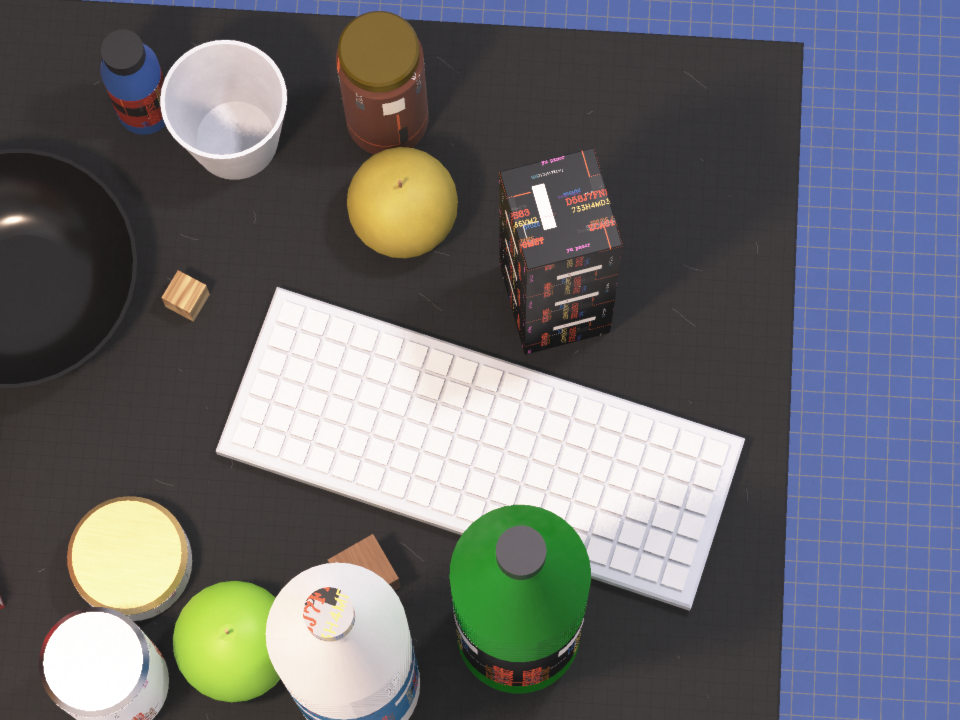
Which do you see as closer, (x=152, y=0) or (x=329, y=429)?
(x=329, y=429)

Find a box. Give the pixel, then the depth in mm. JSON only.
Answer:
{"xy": [558, 250], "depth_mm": 1652}

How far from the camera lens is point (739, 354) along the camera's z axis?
1.853 meters

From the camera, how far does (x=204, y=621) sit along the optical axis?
1.731 metres

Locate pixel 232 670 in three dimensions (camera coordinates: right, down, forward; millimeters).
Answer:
(-168, 211, 1726)

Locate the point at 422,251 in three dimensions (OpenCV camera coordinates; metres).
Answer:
(-0.042, -0.078, 1.836)

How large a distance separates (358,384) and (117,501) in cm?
19.1

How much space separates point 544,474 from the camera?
1814 mm

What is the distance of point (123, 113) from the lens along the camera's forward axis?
6.117 feet

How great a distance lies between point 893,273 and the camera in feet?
9.350

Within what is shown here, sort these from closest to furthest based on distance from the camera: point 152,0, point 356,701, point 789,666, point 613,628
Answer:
point 356,701 < point 613,628 < point 789,666 < point 152,0

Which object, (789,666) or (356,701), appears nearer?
(356,701)

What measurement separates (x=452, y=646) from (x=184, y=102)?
0.443 metres

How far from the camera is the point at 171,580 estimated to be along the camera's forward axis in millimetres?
1778

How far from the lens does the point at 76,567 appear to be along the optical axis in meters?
1.781

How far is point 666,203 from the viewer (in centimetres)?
188.3

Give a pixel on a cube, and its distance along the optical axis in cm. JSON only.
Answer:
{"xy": [185, 295], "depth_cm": 184.3}

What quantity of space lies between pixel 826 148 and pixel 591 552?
119.6 centimetres

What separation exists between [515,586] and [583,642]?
28.8 centimetres
